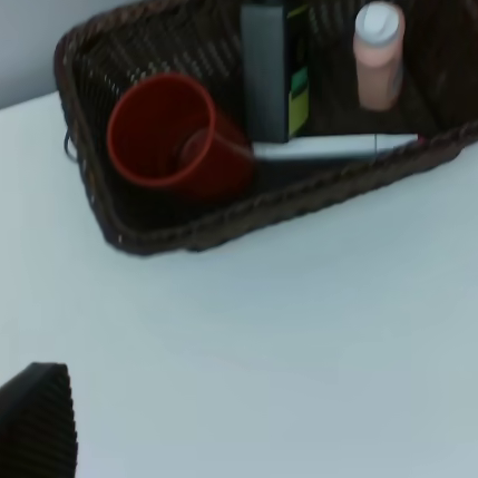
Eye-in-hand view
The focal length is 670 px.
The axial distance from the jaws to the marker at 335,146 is 39.7 cm.
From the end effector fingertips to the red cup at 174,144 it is 41.8 cm.
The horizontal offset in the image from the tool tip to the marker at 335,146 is 4.6 cm to the right.
